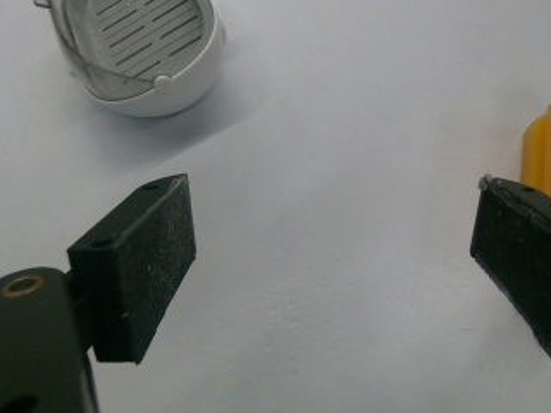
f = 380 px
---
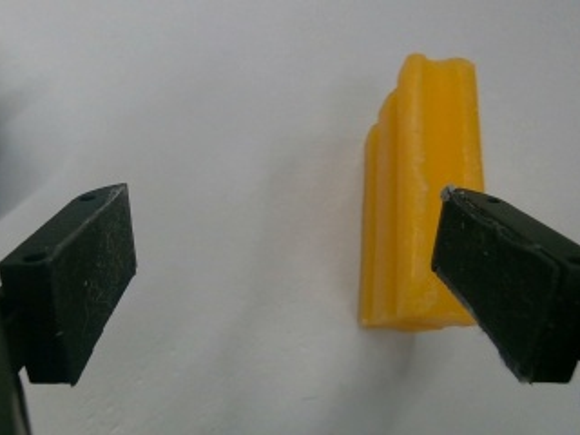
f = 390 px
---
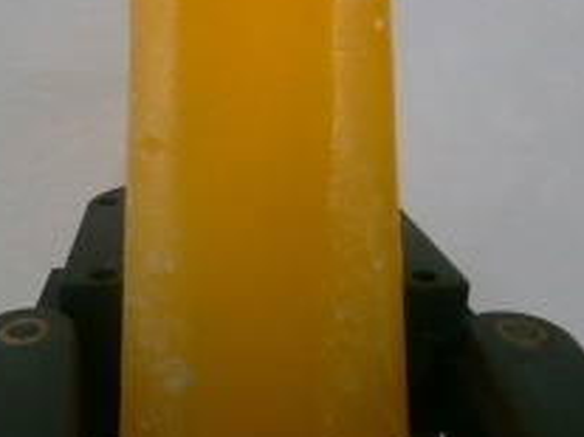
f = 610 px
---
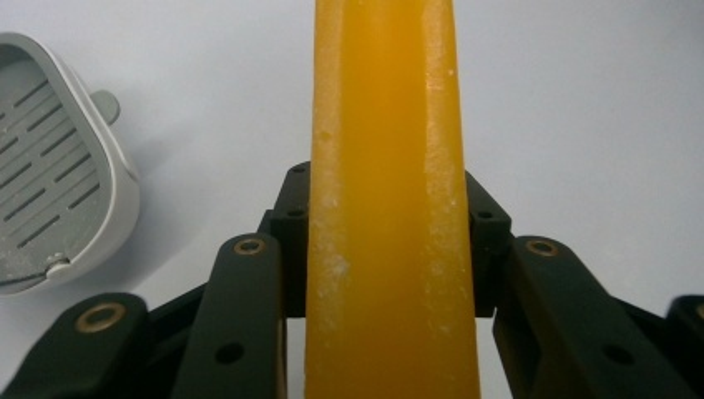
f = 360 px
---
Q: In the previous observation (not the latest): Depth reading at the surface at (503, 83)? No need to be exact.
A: 16 cm.
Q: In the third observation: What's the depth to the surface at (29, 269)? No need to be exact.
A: I'd say 12 cm.
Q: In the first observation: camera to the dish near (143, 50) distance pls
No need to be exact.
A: Depth: 23 cm.
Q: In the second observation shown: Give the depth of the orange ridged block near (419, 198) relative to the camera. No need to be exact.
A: Roughly 15 cm.
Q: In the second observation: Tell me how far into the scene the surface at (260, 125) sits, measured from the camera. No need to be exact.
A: 23 cm or so.
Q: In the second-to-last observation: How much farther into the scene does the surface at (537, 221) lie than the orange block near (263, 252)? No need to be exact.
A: Depth difference is 8 cm.
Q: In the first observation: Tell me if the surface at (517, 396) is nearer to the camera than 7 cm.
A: No
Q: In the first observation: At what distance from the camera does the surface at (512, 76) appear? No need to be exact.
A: Somewhere near 25 cm.
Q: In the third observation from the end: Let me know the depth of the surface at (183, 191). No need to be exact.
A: Around 21 cm.
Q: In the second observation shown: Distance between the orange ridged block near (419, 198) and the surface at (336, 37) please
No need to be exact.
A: Around 15 cm.
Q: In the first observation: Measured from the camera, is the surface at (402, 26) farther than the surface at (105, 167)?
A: Yes
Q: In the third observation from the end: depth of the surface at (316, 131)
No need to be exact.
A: Roughly 23 cm from the viewpoint.
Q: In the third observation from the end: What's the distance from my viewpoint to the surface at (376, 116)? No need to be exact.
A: Estimated at 24 cm.
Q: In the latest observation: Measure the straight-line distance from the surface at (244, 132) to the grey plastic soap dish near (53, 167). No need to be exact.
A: My estimate is 10 cm.
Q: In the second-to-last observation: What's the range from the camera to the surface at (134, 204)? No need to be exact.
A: 7 cm from the camera.
